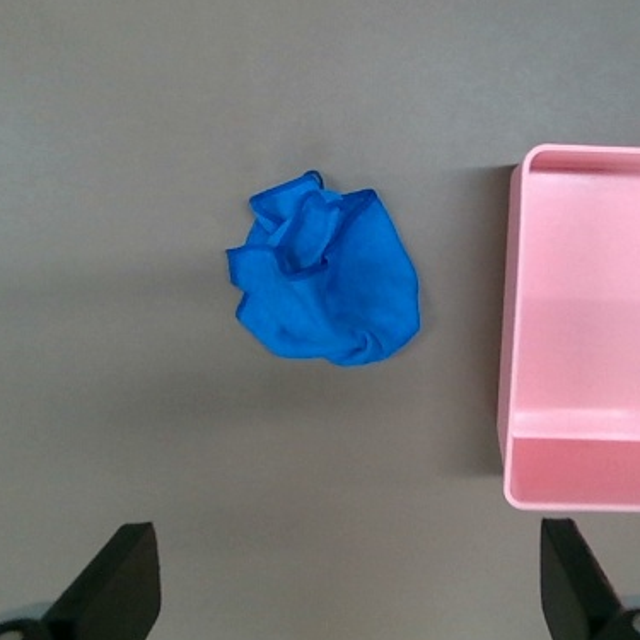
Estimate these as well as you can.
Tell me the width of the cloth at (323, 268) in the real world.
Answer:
14.2 cm
